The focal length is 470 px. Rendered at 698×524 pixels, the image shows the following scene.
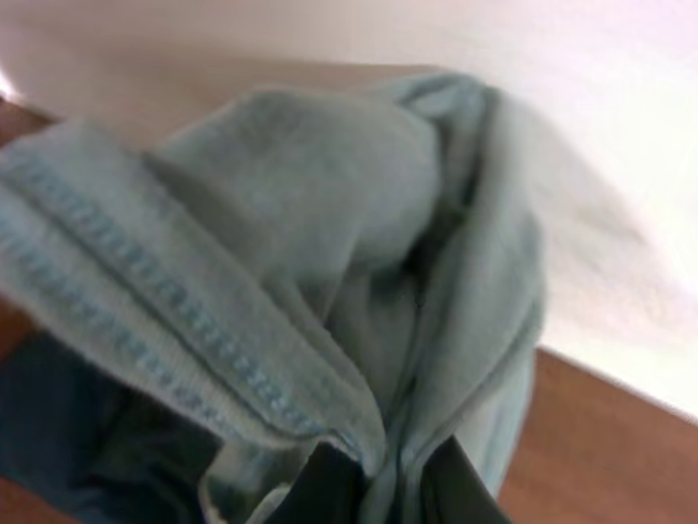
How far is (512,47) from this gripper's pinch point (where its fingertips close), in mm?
182

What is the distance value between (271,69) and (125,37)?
4.75 inches

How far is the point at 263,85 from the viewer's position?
1.007ft

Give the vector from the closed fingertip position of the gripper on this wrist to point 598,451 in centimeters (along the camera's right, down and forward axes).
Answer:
(19.3, 11.9, 26.6)

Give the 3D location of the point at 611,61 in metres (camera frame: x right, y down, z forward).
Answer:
(0.110, -0.084, 0.187)

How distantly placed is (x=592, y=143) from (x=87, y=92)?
408 mm

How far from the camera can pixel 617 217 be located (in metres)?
0.248

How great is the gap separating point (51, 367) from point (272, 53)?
0.244 metres

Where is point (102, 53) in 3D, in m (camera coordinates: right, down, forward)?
(-0.182, -0.155, 0.368)

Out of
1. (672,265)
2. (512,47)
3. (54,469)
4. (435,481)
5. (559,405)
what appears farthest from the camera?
(559,405)

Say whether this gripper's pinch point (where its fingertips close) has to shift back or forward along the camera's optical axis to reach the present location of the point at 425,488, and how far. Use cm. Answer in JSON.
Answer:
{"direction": "back", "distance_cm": 2.7}

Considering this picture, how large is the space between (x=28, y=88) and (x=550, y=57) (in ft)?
1.592

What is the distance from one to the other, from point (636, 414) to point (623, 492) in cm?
6.6

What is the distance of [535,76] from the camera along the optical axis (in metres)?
0.209

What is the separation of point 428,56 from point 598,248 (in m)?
0.153

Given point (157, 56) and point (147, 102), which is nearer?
point (157, 56)

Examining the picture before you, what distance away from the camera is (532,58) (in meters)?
0.204

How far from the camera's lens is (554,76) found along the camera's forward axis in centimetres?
20.5

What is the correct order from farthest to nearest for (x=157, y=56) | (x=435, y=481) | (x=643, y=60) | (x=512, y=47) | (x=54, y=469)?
(x=157, y=56), (x=54, y=469), (x=512, y=47), (x=643, y=60), (x=435, y=481)

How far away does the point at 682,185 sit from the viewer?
0.701ft

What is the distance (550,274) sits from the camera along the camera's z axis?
31.5cm

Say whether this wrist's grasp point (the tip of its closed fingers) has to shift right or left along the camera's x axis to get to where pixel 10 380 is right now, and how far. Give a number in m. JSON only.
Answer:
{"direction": "left", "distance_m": 0.221}

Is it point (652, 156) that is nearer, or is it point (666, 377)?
point (652, 156)

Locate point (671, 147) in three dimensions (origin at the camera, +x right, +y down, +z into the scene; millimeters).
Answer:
(148, -53, 203)

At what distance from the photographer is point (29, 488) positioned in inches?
12.04

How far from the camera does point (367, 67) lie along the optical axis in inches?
10.00

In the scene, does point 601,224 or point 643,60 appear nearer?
point 643,60
